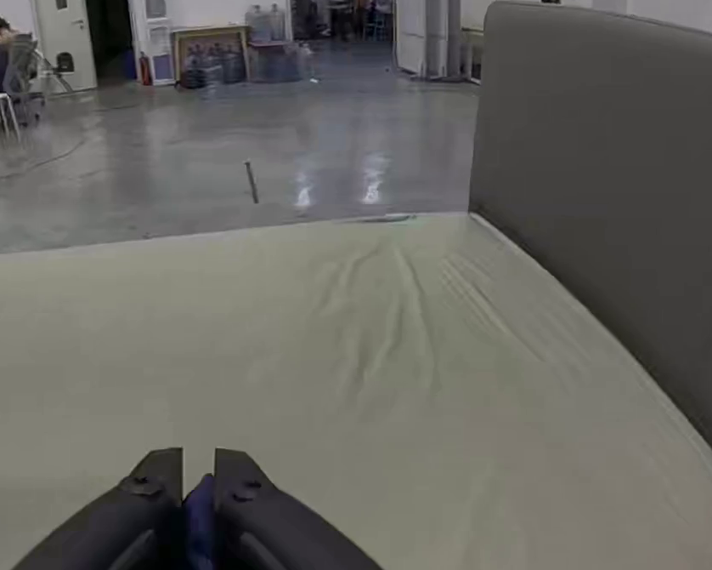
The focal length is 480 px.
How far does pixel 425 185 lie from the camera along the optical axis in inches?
111.68

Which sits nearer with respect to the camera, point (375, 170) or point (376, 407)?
point (376, 407)

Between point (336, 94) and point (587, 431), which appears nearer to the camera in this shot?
point (587, 431)

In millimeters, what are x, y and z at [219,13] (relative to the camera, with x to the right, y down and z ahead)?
(-1648, -3715, 5731)

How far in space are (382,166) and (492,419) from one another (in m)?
2.659

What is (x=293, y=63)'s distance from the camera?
5760mm

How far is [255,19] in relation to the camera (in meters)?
5.679

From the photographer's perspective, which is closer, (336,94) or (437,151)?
(437,151)

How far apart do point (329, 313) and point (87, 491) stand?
0.475m

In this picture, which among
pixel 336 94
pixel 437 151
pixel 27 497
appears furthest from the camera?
pixel 336 94

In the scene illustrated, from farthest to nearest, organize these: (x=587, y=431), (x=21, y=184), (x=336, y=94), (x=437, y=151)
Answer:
(x=336, y=94)
(x=437, y=151)
(x=21, y=184)
(x=587, y=431)

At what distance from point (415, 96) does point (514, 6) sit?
4.654m

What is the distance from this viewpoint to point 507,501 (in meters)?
0.532

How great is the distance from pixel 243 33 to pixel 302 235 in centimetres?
561.5

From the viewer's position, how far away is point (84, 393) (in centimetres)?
59.2

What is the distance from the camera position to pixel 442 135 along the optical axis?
3.879 metres

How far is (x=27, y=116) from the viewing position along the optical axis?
13.709 ft

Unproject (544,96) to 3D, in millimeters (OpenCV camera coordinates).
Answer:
(391, -351, 886)

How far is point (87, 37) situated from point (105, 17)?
396mm

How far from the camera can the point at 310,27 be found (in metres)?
6.761

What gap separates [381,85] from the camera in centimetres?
581.2

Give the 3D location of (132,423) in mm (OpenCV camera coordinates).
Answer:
(-281, 185, 564)

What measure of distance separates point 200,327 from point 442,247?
1.780 feet
